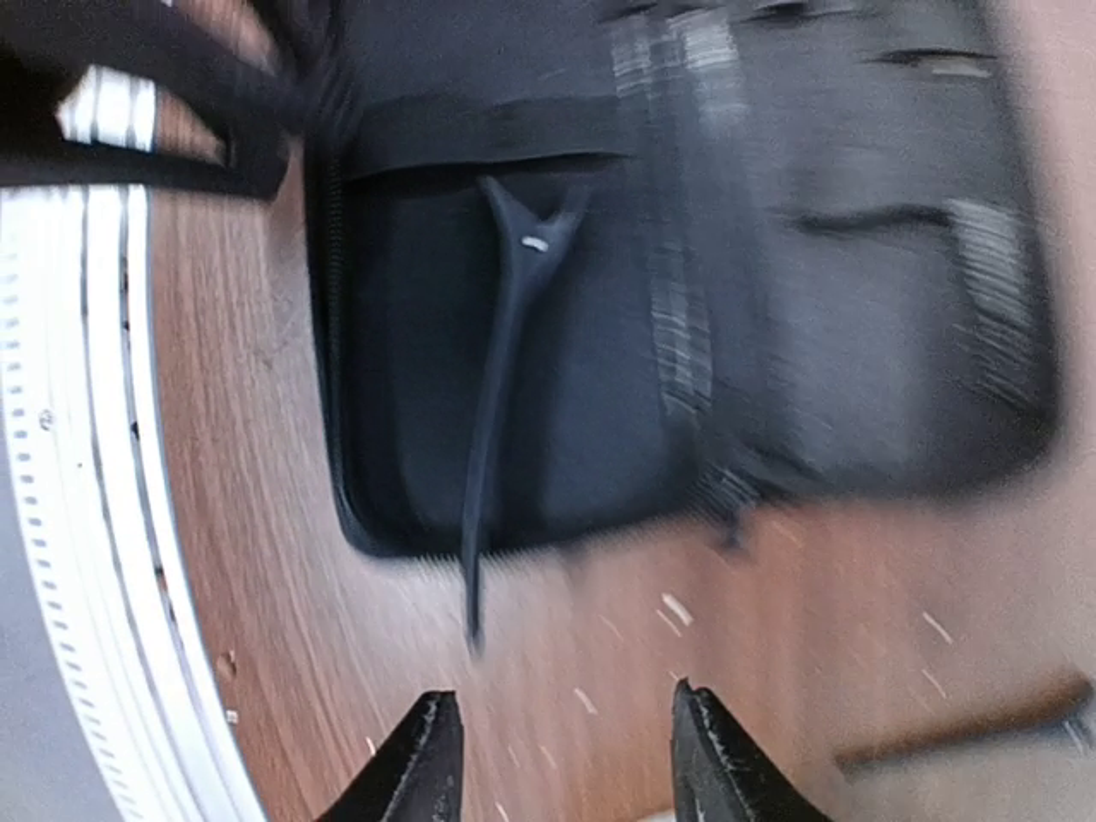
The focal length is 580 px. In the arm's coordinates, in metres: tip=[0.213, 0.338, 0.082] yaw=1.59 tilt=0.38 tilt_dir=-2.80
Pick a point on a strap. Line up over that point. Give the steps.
Strap: at (401, 137)
Where the gripper would land: (597, 577)
Gap right in the image ≈ -0.043 m
Gap up in the image ≈ 0.121 m
Image right, in the arm's axes = (cos(yaw), sin(yaw)) = (cos(1.59), sin(1.59)) = (-0.019, 1.000)
Image up, in the arm's axes = (-sin(yaw), cos(yaw)) = (-1.000, -0.019)
Move = gap right × image right + gap up × image up = -0.043 × (-0.019, 1.000) + 0.121 × (-1.000, -0.019) = (-0.120, -0.045) m
New position = tip + move = (0.213, 0.338) + (-0.120, -0.045) = (0.093, 0.293) m
Length of the move = √((-0.120)² + (-0.045)²) = 0.128 m
Lined up already (within 0.02 m)? 0.128 ≥ 0.02, so no
